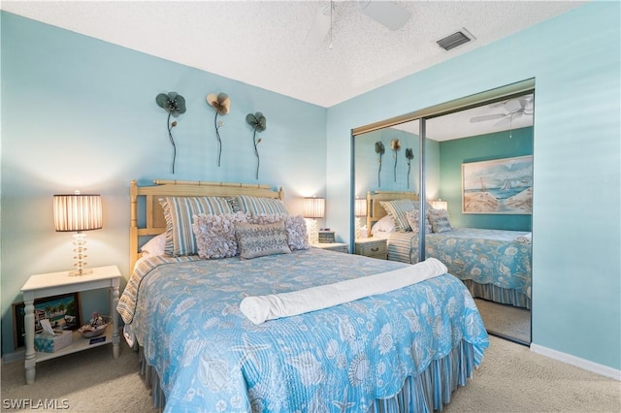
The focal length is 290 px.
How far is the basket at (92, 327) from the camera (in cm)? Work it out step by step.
Edge pixels: (83, 337), (108, 317)
Real size ≈ 24.5 cm
Size in the image = sqrt((108 - 83)^2 + (337 - 317)^2) = 32 px
Distance from the camera = focal length * real size / size in the image = 290 * 24.5 / 32 = 222.0 cm
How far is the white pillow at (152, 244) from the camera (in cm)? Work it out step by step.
Edge pixels: (140, 249), (164, 249)
Real size ≈ 20.7 cm
Size in the image = 164 - 140 = 24 px
Distance from the camera = focal length * real size / size in the image = 290 * 20.7 / 24 = 250.1 cm
